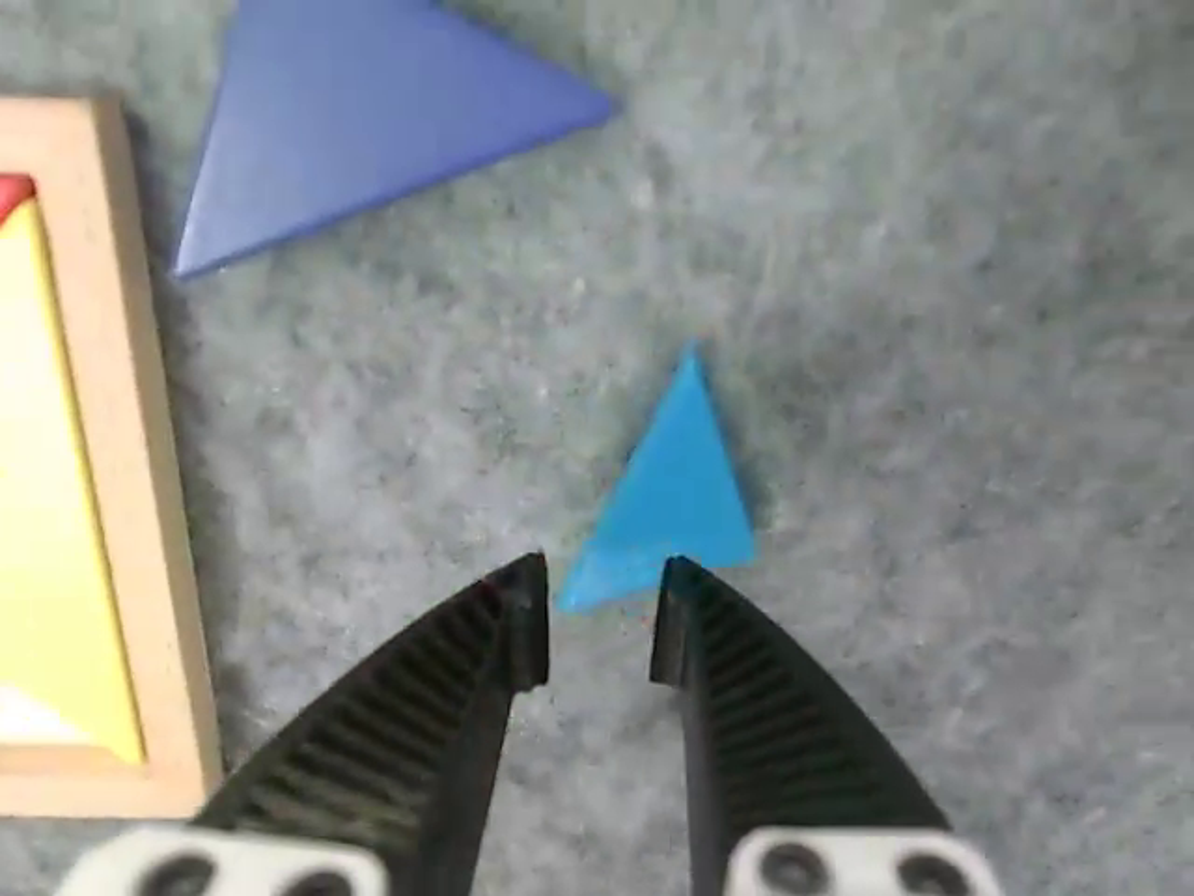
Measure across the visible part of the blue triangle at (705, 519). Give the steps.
Real size ≈ 2.4 cm
Edges: (623, 476), (755, 545)
Size in the image = √((755 - 623)² + (545 - 476)²) = 149 px
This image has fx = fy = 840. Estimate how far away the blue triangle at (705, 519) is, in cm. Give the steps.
Depth = focal length · real size / size in the image = 840 · 2.4 / 149 = 13.5 cm
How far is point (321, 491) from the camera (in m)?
0.139
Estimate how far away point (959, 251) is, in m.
0.127
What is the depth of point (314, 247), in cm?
12.4
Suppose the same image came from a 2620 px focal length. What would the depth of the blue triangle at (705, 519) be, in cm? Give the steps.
Depth = focal length · real size / size in the image = 2620 · 2.4 / 149 = 42.2 cm
